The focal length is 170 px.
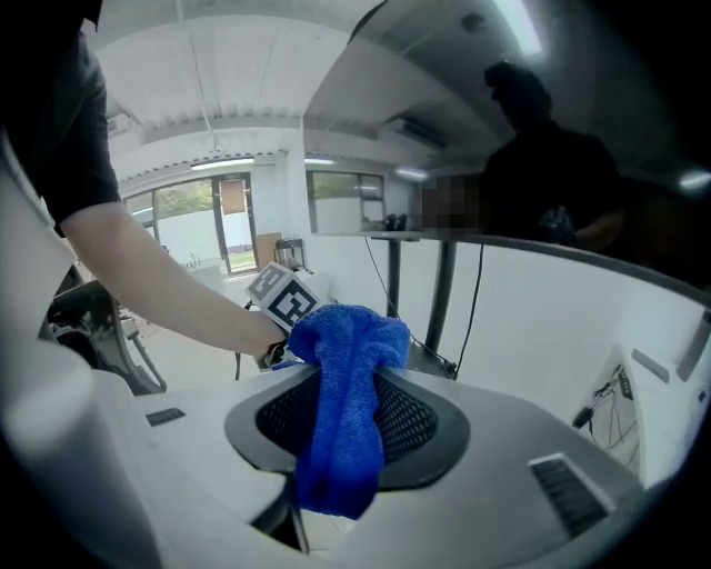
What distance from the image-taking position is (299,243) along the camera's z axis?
3.236 metres

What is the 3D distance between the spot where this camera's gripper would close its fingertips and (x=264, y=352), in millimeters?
199

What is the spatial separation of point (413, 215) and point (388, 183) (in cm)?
11.0

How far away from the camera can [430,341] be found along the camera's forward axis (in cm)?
49.9

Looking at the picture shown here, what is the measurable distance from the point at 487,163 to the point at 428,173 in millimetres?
112

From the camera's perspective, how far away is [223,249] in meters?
3.598

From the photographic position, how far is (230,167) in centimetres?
315.2

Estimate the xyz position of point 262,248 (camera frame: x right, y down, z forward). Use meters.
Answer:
(-2.196, -0.820, 3.773)

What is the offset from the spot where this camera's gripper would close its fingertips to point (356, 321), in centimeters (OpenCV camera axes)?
(0.9, -2.6, 0.6)

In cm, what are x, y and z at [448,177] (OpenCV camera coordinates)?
(16.4, -18.1, 24.0)

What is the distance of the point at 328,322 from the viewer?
106mm

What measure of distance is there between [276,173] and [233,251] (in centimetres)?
222.0

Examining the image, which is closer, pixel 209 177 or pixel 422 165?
pixel 422 165

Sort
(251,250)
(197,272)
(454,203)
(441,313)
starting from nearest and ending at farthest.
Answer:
(454,203)
(441,313)
(197,272)
(251,250)

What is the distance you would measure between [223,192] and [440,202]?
16.288 ft

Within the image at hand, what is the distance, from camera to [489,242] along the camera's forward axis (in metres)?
0.213

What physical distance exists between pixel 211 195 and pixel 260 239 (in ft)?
5.793

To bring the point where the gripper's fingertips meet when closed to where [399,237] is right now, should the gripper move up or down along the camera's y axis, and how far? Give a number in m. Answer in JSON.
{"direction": "up", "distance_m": 0.156}

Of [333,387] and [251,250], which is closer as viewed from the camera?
[333,387]

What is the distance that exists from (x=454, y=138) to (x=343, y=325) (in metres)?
0.333

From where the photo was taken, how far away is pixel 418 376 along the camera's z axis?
8.1 cm

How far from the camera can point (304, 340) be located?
0.106 meters

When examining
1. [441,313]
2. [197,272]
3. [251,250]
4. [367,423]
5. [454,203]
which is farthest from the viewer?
[251,250]

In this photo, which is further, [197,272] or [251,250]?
[251,250]

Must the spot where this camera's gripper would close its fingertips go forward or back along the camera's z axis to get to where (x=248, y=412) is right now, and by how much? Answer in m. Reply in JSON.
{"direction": "back", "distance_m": 0.057}

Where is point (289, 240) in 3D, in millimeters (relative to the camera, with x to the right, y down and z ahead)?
(-1240, -809, 3117)

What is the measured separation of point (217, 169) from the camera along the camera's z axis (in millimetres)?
2993
